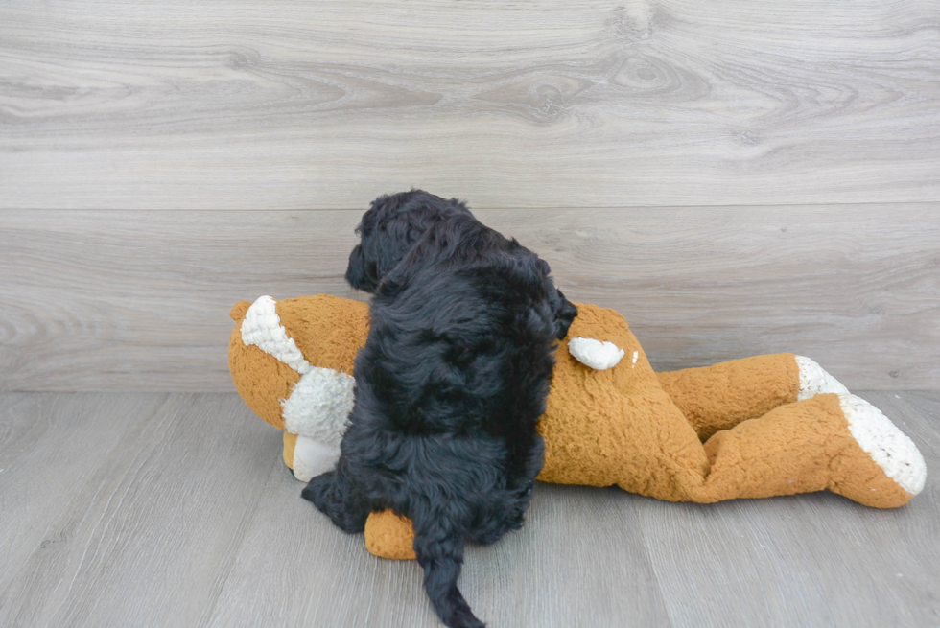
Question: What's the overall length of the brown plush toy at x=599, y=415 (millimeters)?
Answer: 640

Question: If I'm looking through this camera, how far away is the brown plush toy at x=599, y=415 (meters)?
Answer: 0.72

